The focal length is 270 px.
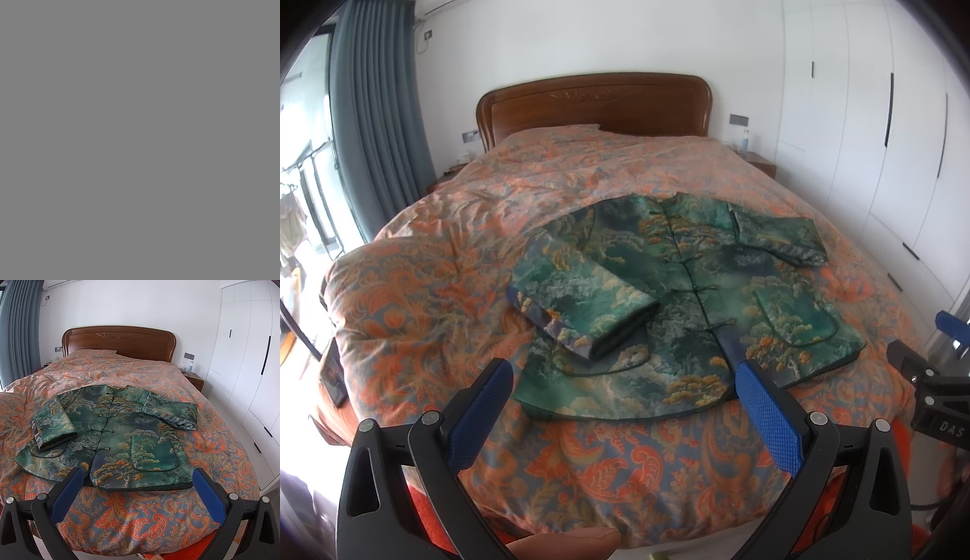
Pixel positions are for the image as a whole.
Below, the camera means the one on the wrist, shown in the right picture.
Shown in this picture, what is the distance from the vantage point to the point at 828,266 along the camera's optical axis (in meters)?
0.54

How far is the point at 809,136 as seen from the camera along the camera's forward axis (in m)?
1.50

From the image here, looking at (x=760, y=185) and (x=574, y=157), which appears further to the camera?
(x=574, y=157)

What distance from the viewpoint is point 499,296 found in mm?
500

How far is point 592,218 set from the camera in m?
0.64

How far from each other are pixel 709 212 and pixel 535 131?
149.9 centimetres

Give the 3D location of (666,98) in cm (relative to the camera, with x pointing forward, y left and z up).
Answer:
(167.1, -33.1, 144.0)

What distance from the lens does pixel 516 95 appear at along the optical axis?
5.133 feet

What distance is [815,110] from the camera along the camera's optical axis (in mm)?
1331

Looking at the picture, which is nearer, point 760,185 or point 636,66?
point 760,185

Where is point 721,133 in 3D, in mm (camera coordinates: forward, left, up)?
(1929, -845, 1316)

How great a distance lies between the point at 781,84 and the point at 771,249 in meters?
2.31

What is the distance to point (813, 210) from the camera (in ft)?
2.47

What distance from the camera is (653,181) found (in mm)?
979

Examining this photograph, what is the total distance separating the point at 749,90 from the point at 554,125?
1.68 metres

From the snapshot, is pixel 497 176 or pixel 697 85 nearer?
pixel 497 176

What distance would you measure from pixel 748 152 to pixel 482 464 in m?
2.56
